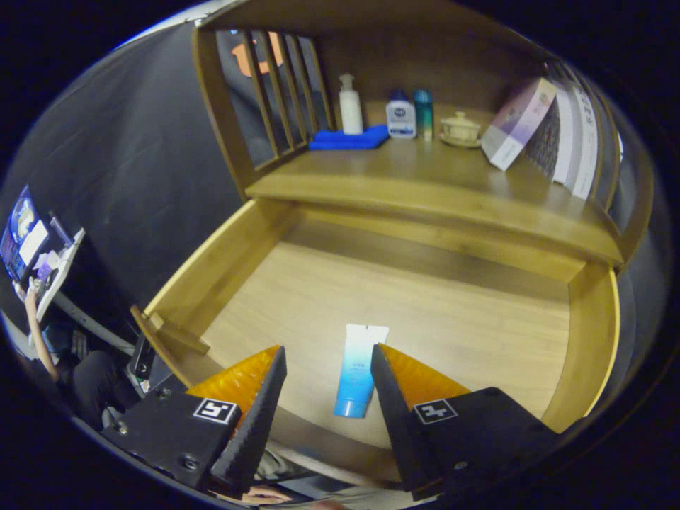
Checking: how far is the surface at (x=283, y=270) from the tube at (x=358, y=372)?
Close to 199 mm.

How far off is the tube at (x=358, y=372) from whoever took this picture?
Somewhere near 192 mm.

From this vantage point, how far off is the countertop at (x=412, y=177)?
Looks like 256 mm.

What's the spatial distance between the surface at (x=326, y=102) and the countertop at (x=412, y=177)?
That's roughly 342 mm.

